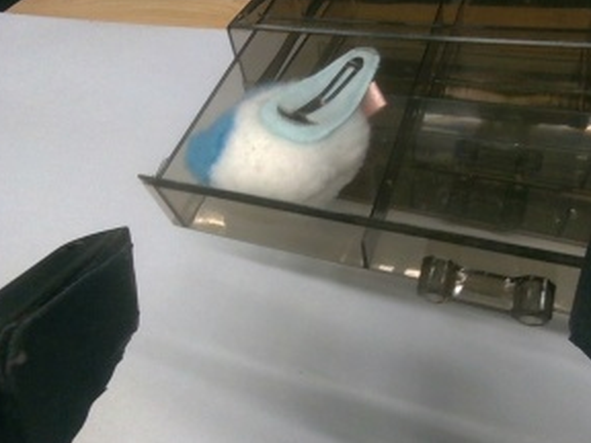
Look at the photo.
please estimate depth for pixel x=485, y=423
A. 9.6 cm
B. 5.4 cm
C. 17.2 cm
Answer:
C
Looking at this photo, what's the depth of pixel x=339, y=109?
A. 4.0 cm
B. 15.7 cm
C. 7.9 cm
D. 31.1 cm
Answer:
B
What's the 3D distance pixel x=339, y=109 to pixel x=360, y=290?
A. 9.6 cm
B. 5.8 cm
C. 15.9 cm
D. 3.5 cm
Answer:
A
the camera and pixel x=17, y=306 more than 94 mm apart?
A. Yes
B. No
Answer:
B
